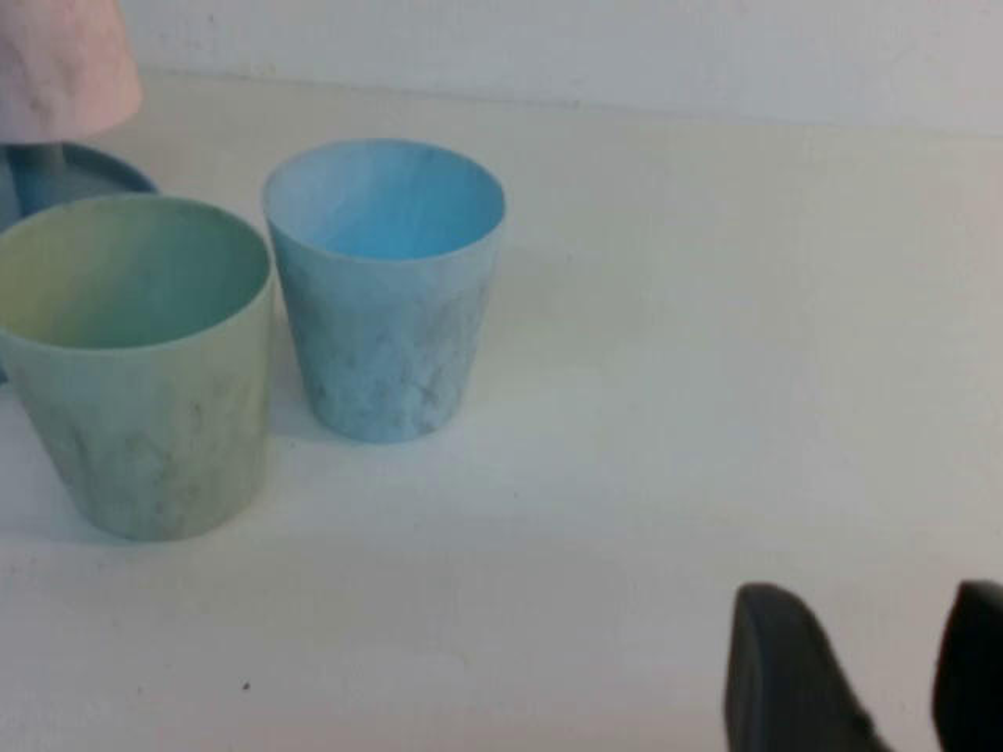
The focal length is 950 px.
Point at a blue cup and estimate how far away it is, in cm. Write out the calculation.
Position in the image: (384, 227)
Edge pixels: (370, 140), (435, 428)
Apparent span = sqrt((435 - 370)**2 + (428 - 140)**2) = 295 px
Actual span ~ 10.6 cm
Distance = focal length * actual span / apparent span = 950 * 10.6 / 295 = 34.1 cm
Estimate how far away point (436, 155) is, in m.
0.34
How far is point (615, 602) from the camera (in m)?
0.31
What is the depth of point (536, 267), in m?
0.45
